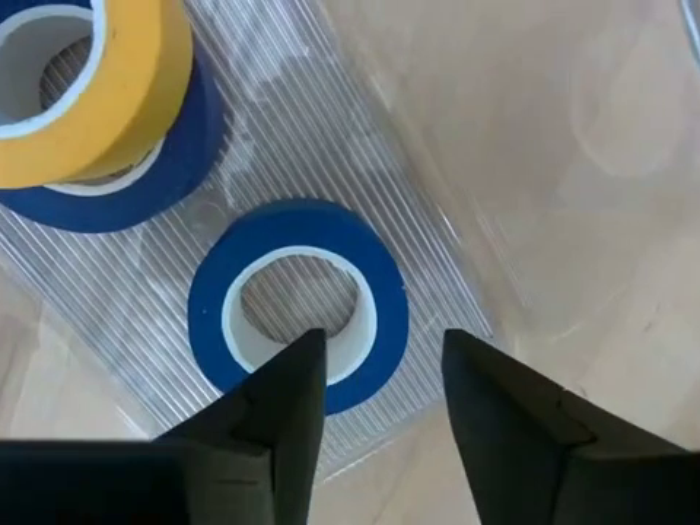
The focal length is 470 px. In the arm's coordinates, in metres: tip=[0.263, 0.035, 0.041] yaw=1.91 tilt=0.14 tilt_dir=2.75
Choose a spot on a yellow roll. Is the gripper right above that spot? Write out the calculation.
Yellow roll: at (29, 73)
Where the gripper would land: (364, 308)
Offset right in the picture ≈ -0.088 m
Offset up in the picture ≈ 0.065 m
Picture right, in the arm's axes = (cos(yaw), sin(yaw)) = (cos(1.91), sin(1.91)) = (-0.333, 0.943)
Picture up, in the arm's axes = (-sin(yaw), cos(yaw)) = (-0.943, -0.333)
Move = offset right × picture right + offset up × picture up = -0.088 × (-0.333, 0.943) + 0.065 × (-0.943, -0.333) = (-0.032, -0.105) m
Goal = tip + move = (0.263, 0.035) + (-0.032, -0.105) = (0.231, -0.070) m
Length of the move = √((-0.032)² + (-0.105)²) = 0.110 m
Lined up (within 0.02 m)? 0.110 ≥ 0.02, so no
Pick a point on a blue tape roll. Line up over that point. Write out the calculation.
Blue tape roll: at (296, 304)
Where the gripper would land: (364, 308)
Offset right in the picture ≈ -0.020 m
Offset up in the picture ≈ -0.006 m
Picture right, in the arm's axes = (cos(yaw), sin(yaw)) = (cos(1.91), sin(1.91)) = (-0.333, 0.943)
Picture up, in the arm's axes = (-sin(yaw), cos(yaw)) = (-0.943, -0.333)
Move = offset right × picture right + offset up × picture up = -0.020 × (-0.333, 0.943) + (-0.006) × (-0.943, -0.333) = (0.012, -0.017) m
Goal = tip + move = (0.263, 0.035) + (0.012, -0.017) = (0.275, 0.018) m
Length of the move = √(0.012² + (-0.017)²) = 0.021 m
Lined up to begin with (within 0.02 m)? 0.021 ≥ 0.02, so no
